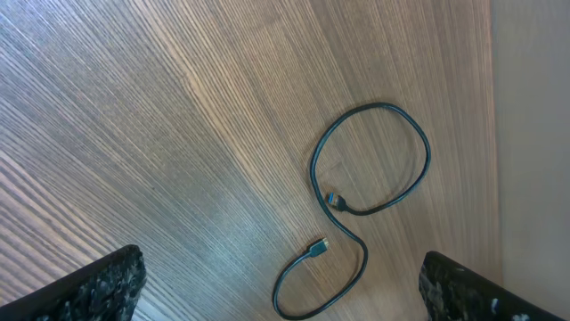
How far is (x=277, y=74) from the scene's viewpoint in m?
0.262

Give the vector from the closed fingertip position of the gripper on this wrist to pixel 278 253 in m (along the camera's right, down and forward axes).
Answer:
(-0.008, 0.072, 0.235)

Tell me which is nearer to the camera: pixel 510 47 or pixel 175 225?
pixel 175 225

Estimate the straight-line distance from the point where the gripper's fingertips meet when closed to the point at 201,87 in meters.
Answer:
0.181

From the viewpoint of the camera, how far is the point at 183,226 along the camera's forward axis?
264mm

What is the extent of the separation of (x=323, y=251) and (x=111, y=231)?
236 mm

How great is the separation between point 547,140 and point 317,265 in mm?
386

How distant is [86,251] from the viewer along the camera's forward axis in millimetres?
231

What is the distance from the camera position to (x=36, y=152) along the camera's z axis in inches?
7.70

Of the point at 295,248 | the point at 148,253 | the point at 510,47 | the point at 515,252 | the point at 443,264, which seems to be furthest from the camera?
the point at 515,252

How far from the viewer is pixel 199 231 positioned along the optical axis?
274mm

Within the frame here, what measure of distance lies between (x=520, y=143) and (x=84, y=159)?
1.908 feet

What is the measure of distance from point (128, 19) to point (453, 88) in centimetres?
38.8

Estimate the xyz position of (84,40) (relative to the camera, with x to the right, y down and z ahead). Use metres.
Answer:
(-0.134, -0.080, 0.189)

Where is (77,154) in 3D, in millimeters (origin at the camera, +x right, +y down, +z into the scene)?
(-151, -5, 208)

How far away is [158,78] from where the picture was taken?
0.217 metres

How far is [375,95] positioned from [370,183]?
4.33 inches

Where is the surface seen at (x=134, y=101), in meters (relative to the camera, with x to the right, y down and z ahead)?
(-0.113, -0.045, 0.214)

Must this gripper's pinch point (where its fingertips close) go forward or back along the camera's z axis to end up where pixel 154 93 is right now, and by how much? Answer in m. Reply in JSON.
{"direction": "forward", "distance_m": 0.124}

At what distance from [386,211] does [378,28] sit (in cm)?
23.6

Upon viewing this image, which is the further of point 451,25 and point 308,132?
point 451,25

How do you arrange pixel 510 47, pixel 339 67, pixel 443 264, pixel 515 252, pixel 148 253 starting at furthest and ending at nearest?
pixel 515 252 > pixel 510 47 > pixel 339 67 > pixel 148 253 > pixel 443 264

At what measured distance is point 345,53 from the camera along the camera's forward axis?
0.290 metres

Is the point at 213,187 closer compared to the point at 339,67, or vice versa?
the point at 213,187

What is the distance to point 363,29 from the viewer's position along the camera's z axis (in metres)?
0.292

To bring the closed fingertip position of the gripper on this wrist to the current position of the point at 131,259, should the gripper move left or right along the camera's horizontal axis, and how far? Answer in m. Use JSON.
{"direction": "left", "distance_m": 0.047}

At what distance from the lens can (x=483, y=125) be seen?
0.452m
